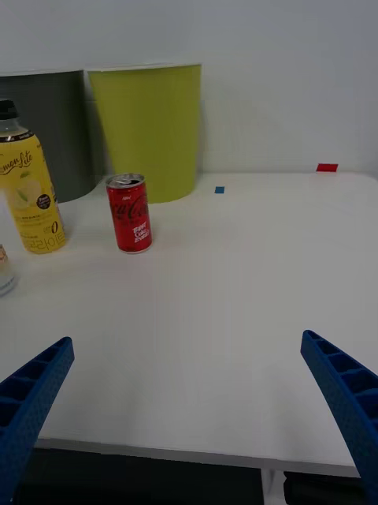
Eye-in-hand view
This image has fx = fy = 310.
true width of the red can = 1.9 inches
the red can tip-to-tip length = 4.4 inches
the gray bin at column 57, row 109–the red can at column 127, row 199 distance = 10.3 inches
